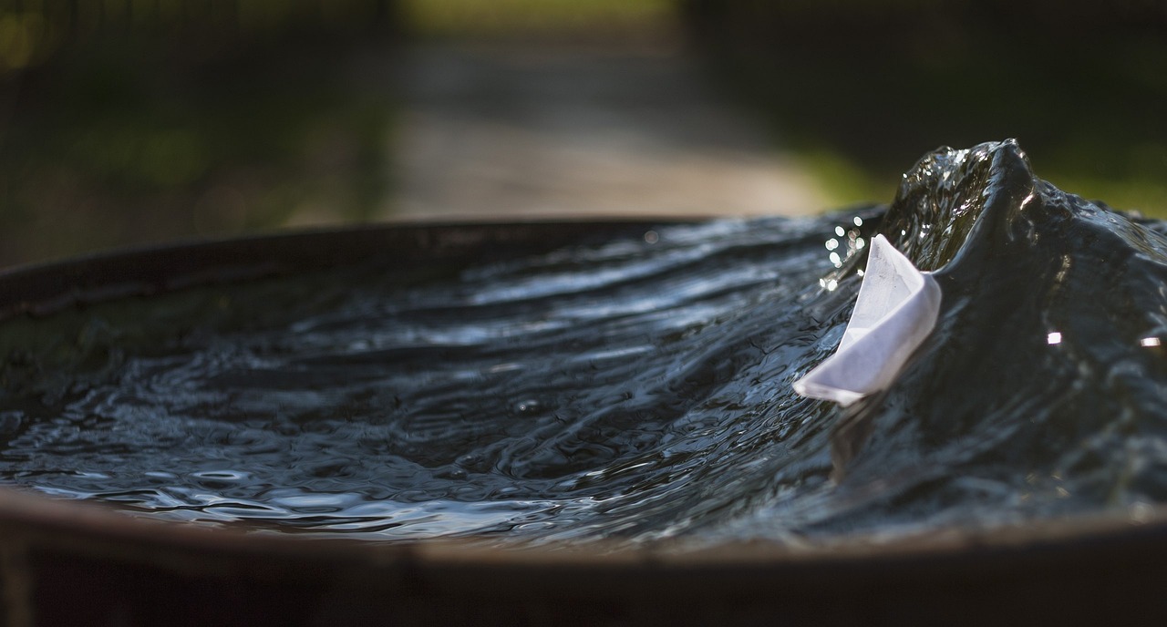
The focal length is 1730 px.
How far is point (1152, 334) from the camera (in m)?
0.831
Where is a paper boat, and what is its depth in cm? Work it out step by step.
Pixel: (878, 329)
Edges: (833, 400), (915, 267)
Size in the image = √((915 - 833)² + (400 - 267)²) = 156 px
True size ≈ 7.5 cm
Distance = focal length · true size / size in the image = 1730 · 7.5 / 156 = 83.2 cm
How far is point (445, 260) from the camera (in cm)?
111.2
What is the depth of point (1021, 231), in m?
0.877
